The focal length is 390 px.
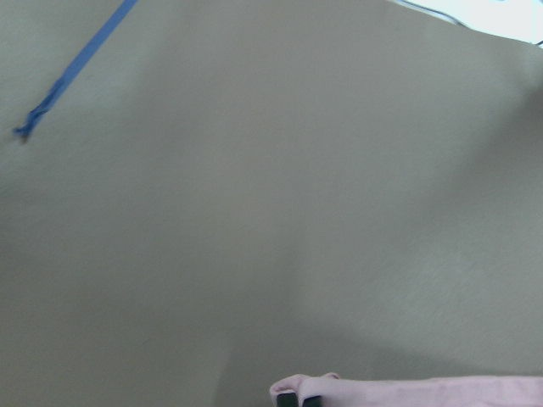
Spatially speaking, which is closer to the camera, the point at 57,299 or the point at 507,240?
the point at 57,299

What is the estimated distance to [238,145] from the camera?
0.889 ft

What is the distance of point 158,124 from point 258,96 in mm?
76

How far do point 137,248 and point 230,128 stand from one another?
10.5cm

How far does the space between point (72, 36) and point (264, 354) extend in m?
0.27

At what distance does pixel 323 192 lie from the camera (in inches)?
10.37

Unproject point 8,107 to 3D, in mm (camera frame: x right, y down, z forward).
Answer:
(-174, -65, 260)

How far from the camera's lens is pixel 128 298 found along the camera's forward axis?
0.707 feet

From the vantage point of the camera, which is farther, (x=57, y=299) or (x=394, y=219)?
(x=394, y=219)

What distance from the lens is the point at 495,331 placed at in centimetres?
23.6

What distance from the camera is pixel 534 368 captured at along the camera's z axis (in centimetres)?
23.0

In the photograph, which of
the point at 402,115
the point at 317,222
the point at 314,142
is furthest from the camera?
the point at 402,115

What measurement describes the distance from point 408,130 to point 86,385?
0.869 ft

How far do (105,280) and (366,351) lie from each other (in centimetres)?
15.0

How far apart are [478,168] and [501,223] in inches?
1.76

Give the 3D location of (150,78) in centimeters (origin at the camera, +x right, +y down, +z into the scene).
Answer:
(-8.8, -9.3, 28.7)

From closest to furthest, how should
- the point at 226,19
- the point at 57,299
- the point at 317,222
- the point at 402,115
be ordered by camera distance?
the point at 57,299
the point at 317,222
the point at 402,115
the point at 226,19

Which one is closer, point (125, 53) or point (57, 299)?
point (57, 299)

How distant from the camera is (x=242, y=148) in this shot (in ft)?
0.89

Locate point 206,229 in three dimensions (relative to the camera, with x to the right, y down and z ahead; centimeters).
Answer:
(-4.0, 1.4, 24.0)

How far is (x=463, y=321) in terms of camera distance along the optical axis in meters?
0.24

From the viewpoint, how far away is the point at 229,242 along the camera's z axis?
0.24 metres

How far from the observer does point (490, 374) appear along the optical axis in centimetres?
22.4
